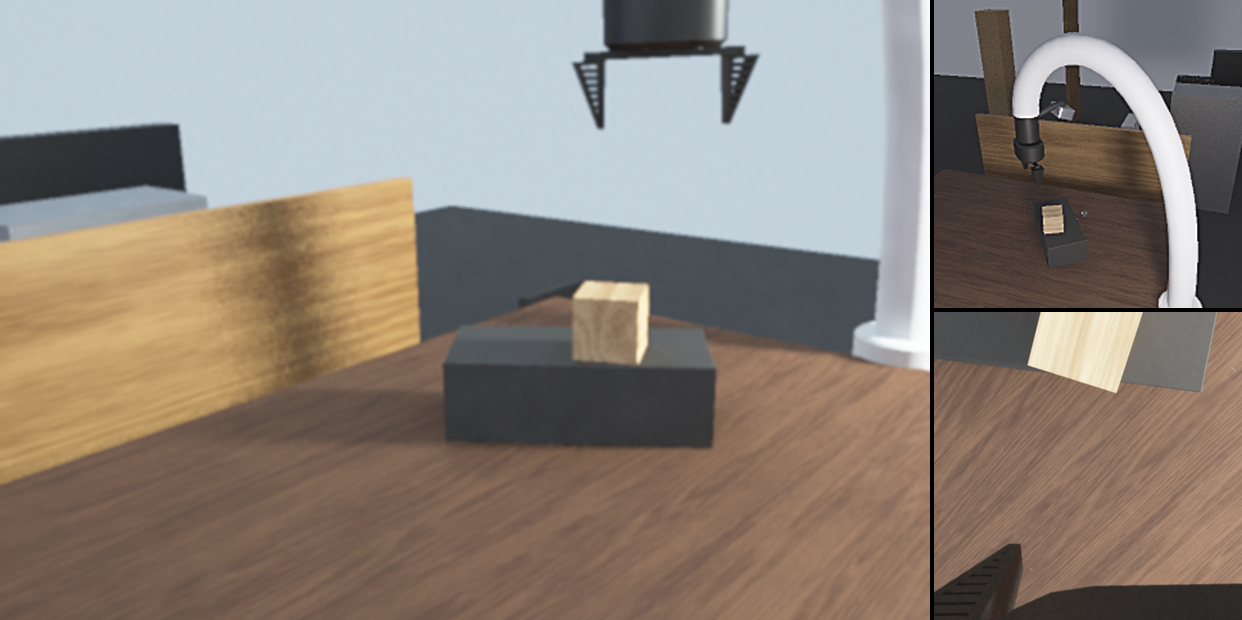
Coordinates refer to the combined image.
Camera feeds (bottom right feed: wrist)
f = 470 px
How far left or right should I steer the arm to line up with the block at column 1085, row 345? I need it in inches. 1.1 inches to the left
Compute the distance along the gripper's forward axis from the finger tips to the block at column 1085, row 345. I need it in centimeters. 12.7 centimeters
